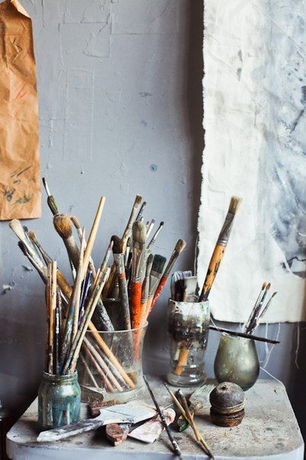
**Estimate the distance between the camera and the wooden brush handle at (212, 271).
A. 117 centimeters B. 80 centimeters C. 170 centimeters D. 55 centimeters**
C

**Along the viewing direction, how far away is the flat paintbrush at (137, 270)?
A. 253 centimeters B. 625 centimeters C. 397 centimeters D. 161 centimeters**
D

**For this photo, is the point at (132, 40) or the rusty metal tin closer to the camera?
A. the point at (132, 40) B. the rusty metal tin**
B

